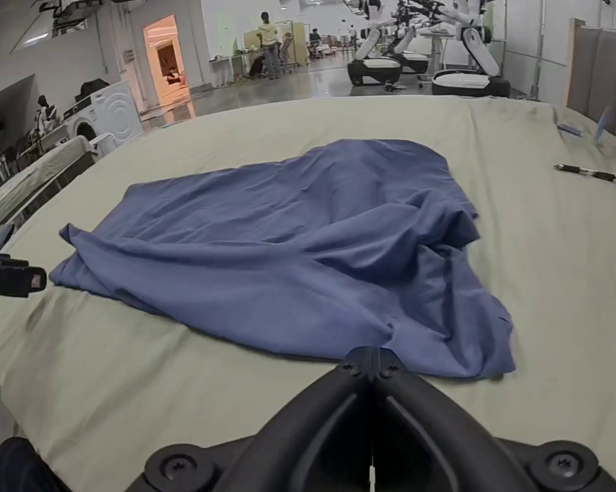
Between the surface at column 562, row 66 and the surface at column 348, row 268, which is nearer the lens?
the surface at column 348, row 268
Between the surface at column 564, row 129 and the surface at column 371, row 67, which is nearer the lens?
the surface at column 564, row 129
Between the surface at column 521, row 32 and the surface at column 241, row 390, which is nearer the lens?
the surface at column 241, row 390
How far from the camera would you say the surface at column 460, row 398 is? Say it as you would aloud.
sixteen centimetres
